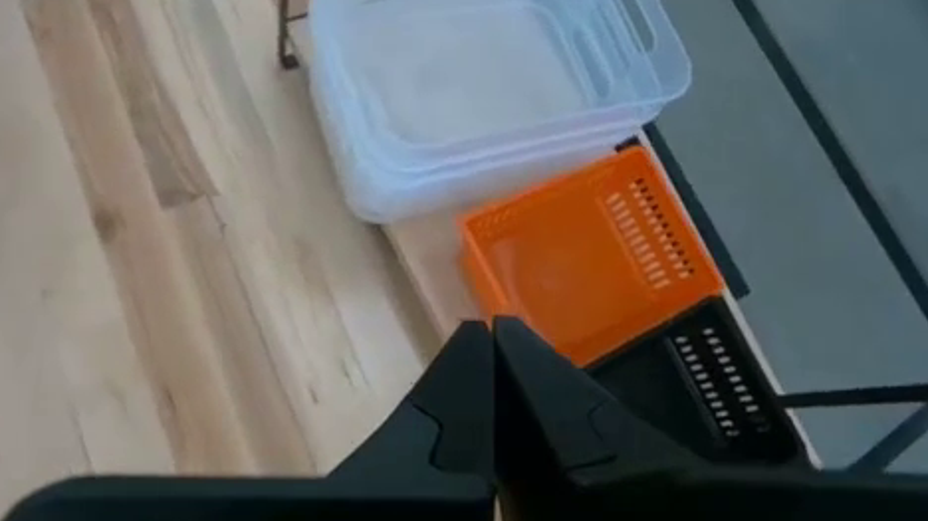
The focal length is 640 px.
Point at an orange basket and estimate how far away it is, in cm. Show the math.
Location: (585, 262)
Edges: (543, 185), (628, 342)
Size in the image = √((628 - 543)² + (342 - 185)²) = 179 px
Actual size ≈ 11.9 cm
Depth = focal length · actual size / size in the image = 640 · 11.9 / 179 = 42.5 cm
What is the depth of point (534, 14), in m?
0.500
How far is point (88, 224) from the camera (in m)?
0.428
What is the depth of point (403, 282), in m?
0.474
